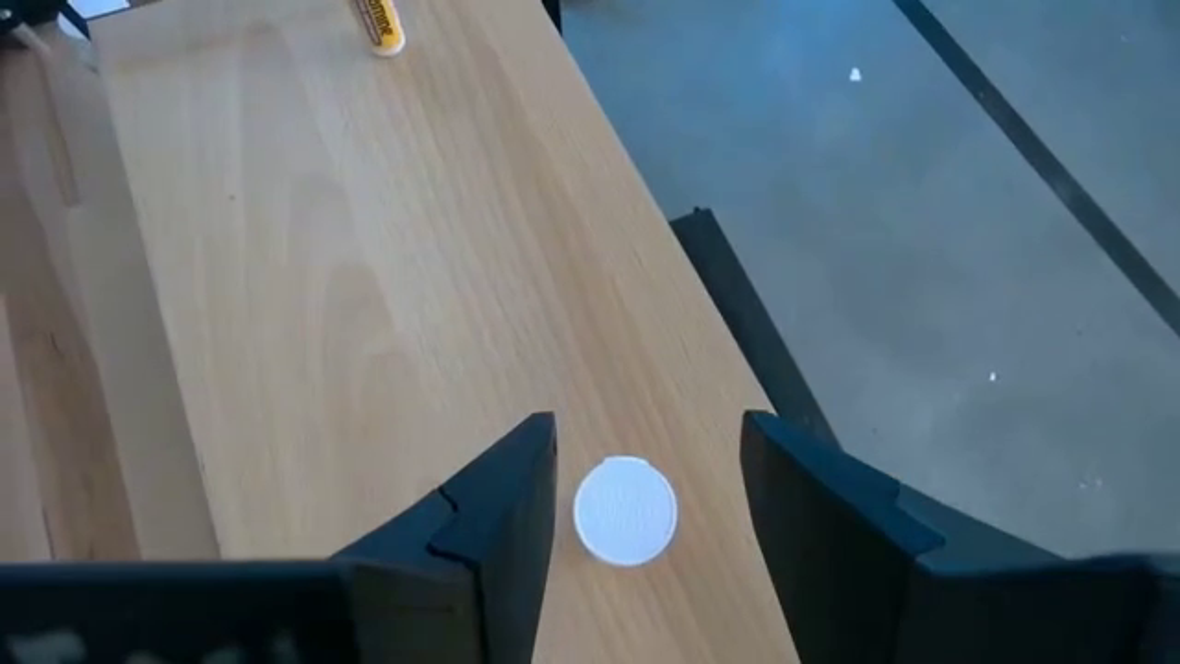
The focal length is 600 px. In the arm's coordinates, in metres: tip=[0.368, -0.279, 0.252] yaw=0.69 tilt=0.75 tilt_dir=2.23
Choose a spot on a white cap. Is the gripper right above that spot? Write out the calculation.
White cap: pixel (624, 498)
Where the gripper would land: (640, 476)
Error right in the picture ~ -0.004 m
Error up in the picture ~ -0.005 m
Picture right, in the arm's axes = (cos(yaw), sin(yaw)) = (cos(0.69), sin(0.69)) = (0.771, 0.637)
Picture up, in the arm's axes = (-sin(yaw), cos(yaw)) = (-0.637, 0.771)
Move = error right * picture right + error up * picture up = -0.004 * (0.771, 0.637) + (-0.005) * (-0.637, 0.771) = (0.000, -0.006) m
Target = tip + move = (0.368, -0.279) + (0.000, -0.006) = (0.368, -0.285) m
Distance to move = sqrt(0.000**2 + (-0.006)**2) = 0.006 m
Lined up (within 0.02 m)? 0.006 < 0.02, so yes
